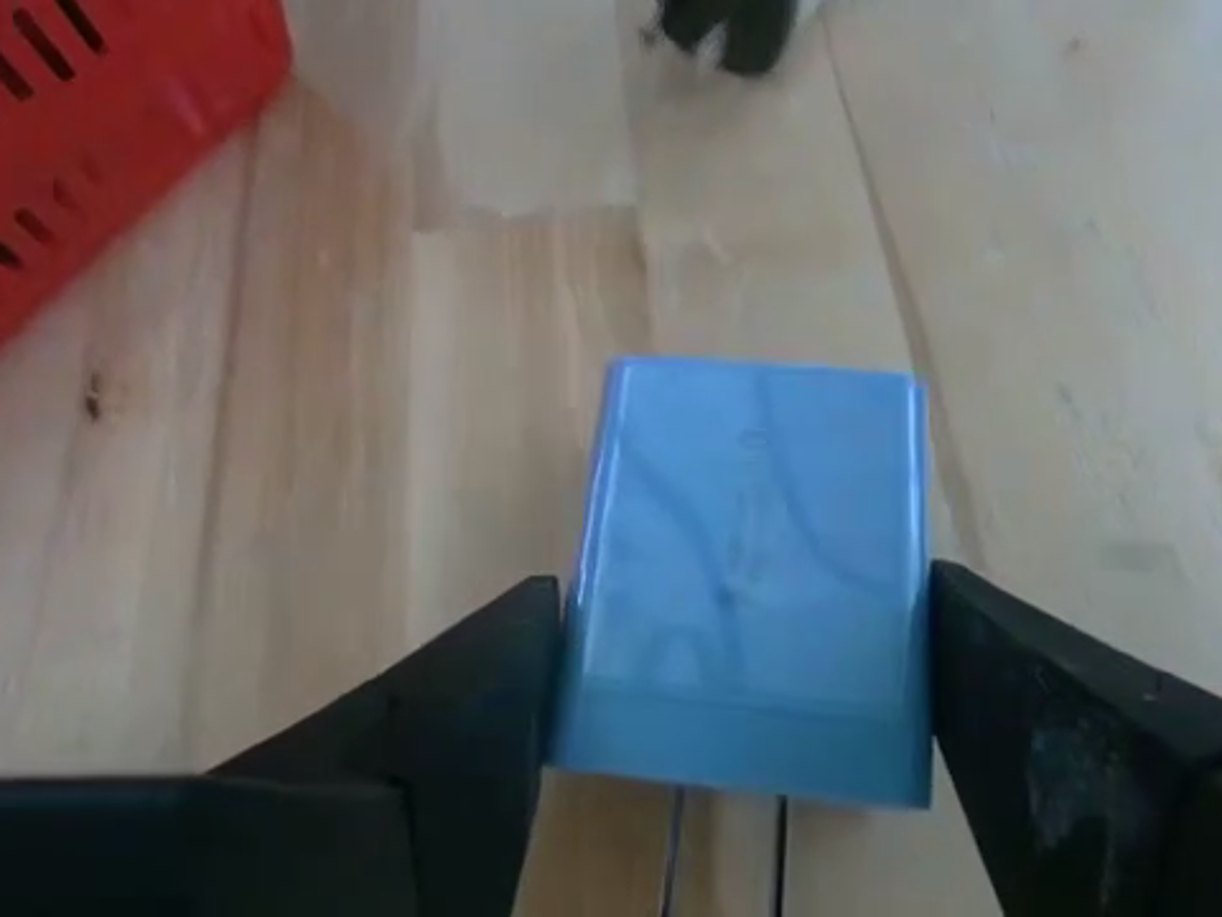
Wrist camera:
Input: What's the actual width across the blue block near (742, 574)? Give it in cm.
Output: 4.3 cm
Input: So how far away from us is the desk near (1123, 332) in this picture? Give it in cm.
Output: 14.1 cm
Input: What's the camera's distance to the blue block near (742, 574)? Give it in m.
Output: 0.100 m
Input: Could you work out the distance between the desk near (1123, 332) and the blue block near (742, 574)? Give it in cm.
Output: 8.9 cm
